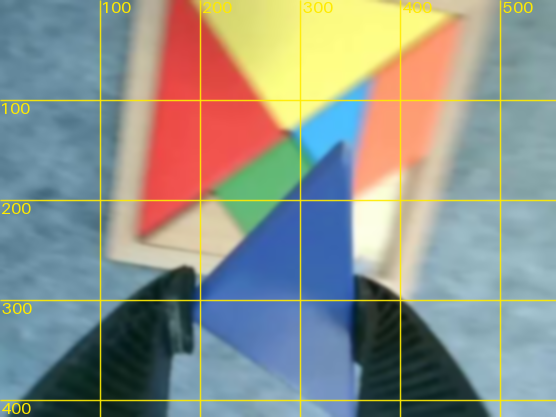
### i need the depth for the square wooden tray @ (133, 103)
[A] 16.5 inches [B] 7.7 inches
B

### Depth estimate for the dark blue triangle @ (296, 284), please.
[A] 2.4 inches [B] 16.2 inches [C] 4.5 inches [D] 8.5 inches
C

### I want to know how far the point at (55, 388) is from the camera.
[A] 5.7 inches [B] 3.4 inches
B

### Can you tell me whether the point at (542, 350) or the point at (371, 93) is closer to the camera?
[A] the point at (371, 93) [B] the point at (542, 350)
A

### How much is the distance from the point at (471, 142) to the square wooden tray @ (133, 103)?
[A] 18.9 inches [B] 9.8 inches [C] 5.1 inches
C

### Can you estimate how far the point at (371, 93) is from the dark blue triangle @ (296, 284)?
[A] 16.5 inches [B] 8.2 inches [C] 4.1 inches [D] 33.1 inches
C

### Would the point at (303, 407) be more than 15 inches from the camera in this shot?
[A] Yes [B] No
B

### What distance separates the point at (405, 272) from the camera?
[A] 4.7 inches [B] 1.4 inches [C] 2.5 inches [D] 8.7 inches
D

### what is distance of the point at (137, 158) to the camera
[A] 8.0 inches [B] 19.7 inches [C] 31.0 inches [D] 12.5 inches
A

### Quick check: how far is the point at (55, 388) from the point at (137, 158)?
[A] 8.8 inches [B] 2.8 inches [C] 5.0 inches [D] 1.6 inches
C

